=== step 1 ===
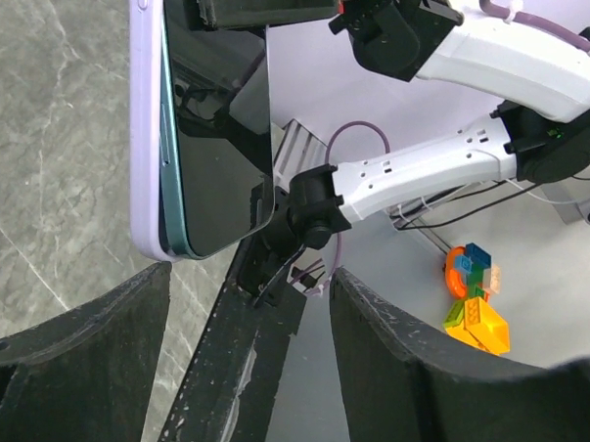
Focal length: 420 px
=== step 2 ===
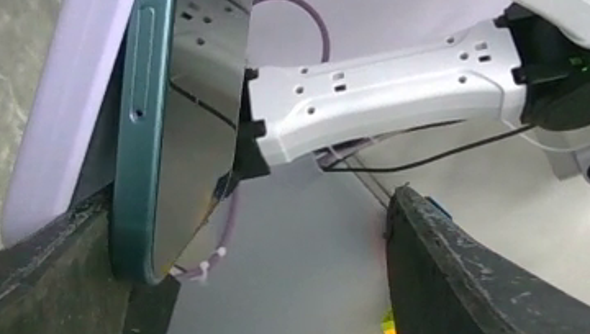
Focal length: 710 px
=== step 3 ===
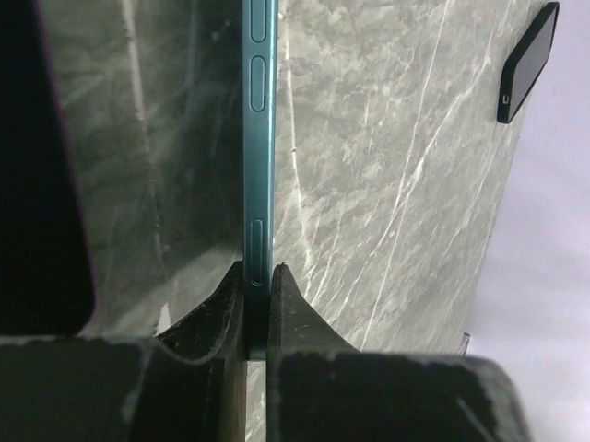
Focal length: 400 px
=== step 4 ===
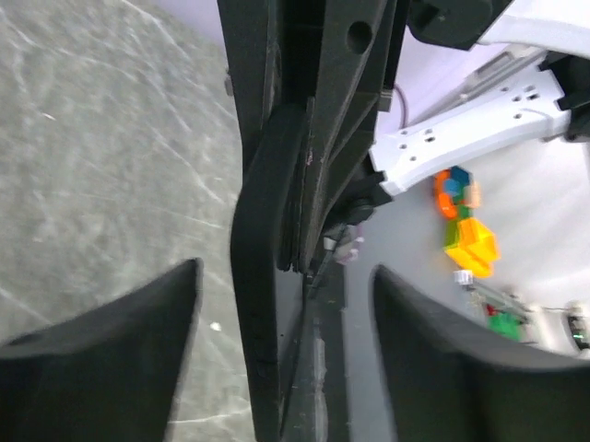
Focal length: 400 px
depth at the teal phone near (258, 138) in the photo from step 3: 91 millimetres
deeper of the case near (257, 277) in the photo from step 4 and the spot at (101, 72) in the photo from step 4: The spot at (101, 72) in the photo from step 4
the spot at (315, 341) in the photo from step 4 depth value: 491 millimetres
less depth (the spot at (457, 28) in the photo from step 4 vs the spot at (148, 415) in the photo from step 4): The spot at (148, 415) in the photo from step 4
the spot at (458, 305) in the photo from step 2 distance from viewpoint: 87 millimetres
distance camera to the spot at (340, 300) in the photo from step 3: 274 millimetres
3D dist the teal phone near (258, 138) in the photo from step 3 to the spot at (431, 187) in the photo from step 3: 288 millimetres
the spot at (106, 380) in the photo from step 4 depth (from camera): 79 millimetres
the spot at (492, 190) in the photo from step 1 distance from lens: 794 millimetres
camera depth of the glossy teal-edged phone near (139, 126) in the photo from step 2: 115 millimetres
